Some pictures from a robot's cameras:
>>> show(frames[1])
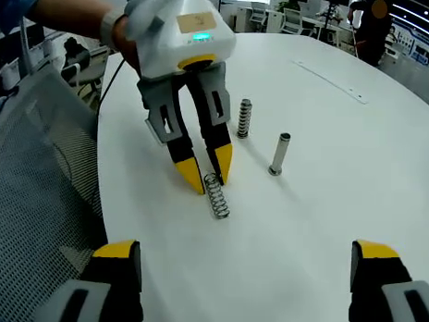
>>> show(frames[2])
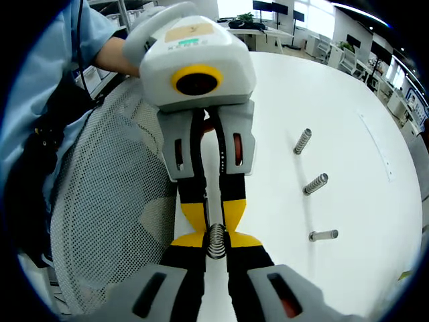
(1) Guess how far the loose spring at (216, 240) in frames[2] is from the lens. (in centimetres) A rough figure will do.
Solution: Its depth is about 10cm.
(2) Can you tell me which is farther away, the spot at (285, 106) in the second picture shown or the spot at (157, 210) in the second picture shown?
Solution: The more distant is the spot at (285, 106) in the second picture shown.
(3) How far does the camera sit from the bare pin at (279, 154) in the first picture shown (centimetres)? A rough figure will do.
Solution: The bare pin at (279, 154) in the first picture shown sits about 21cm away.
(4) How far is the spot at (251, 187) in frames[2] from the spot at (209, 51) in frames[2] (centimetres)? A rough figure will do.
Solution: Approximately 20cm.
